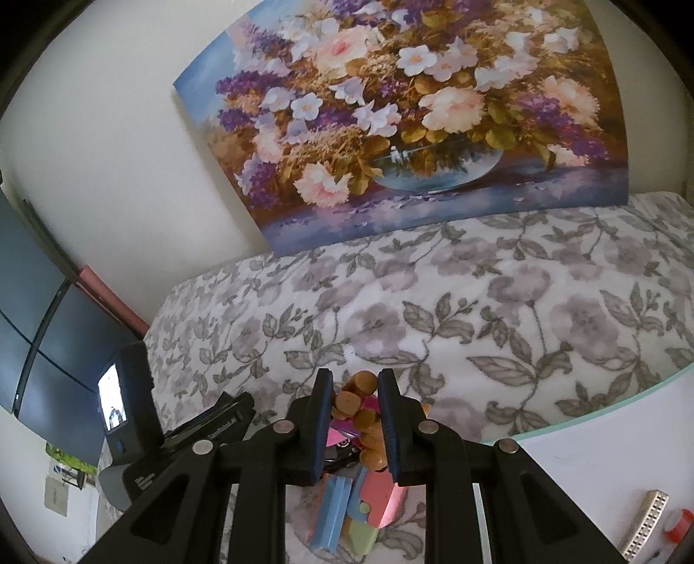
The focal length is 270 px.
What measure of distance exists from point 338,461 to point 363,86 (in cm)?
38.2

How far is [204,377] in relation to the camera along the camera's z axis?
36.1 centimetres

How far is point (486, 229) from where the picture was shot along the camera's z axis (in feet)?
0.946

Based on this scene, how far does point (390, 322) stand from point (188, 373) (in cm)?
36.1

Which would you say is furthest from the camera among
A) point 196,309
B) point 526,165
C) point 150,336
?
point 150,336

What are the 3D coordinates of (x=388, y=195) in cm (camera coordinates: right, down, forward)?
(4.9, -14.5, 32.9)

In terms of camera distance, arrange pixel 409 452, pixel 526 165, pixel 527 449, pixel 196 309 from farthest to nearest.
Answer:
1. pixel 196 309
2. pixel 526 165
3. pixel 527 449
4. pixel 409 452

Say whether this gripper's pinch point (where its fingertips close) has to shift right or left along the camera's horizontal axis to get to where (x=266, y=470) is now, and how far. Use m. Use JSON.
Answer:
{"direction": "left", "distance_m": 0.023}

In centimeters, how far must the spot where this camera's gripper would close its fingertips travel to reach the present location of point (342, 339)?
16.0

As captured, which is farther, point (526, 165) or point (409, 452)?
point (526, 165)

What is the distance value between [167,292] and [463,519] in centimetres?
110.1

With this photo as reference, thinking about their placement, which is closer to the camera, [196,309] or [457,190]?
[457,190]

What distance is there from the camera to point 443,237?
0.312 meters

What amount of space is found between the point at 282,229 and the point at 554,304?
0.399 meters

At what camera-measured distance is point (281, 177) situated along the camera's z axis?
350 mm

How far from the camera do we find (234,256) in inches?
23.52

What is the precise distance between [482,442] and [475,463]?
13.7 cm

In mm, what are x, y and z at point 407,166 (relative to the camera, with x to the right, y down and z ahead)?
(68, -171, 293)

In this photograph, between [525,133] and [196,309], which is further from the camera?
[196,309]

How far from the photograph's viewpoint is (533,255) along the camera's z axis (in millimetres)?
237

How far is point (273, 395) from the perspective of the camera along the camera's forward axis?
282 mm

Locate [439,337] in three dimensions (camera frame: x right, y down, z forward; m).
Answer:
(0.081, 0.030, 0.237)

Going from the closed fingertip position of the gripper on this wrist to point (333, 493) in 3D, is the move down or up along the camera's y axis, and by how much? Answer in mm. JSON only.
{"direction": "down", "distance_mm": 100}

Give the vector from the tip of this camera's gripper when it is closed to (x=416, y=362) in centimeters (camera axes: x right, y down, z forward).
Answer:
(5.7, 1.5, 10.4)

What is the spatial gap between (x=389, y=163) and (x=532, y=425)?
0.317m

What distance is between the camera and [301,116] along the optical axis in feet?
0.902

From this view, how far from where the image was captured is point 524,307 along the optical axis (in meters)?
0.211
